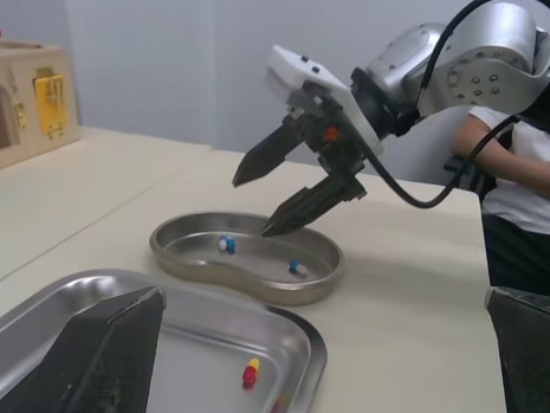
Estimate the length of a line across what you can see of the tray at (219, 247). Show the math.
True size ≈ 16.9 cm
Endpoints: (155, 231), (339, 279)
Size in pixels = √((339 - 155)² + (279 - 231)²) = 190 px
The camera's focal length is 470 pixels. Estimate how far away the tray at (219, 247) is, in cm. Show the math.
Distance = focal length · true size / size in pixels = 470 · 16.9 / 190 = 41.8 cm
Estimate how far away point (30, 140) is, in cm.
61.9
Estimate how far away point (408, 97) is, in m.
0.350
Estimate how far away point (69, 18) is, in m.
0.800
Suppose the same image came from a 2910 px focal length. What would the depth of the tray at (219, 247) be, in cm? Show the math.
Distance = focal length · true size / size in pixels = 2910 · 16.9 / 190 = 258.8 cm
